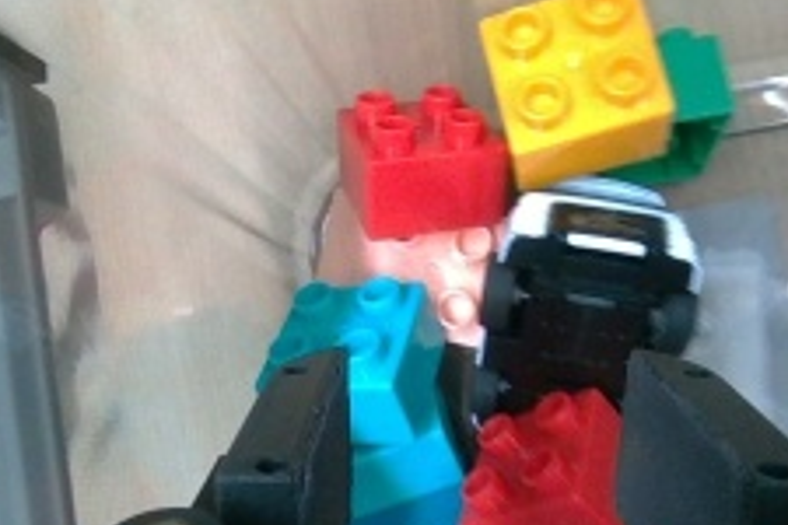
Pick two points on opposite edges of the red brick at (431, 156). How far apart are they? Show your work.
True size ≈ 3.2 cm
Endpoints: (422, 94), (443, 229)
Size in the image = √((443 - 422)² + (229 - 94)²) = 137 px
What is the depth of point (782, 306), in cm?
19.4
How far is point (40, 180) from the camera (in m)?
0.104
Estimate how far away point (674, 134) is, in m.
0.177
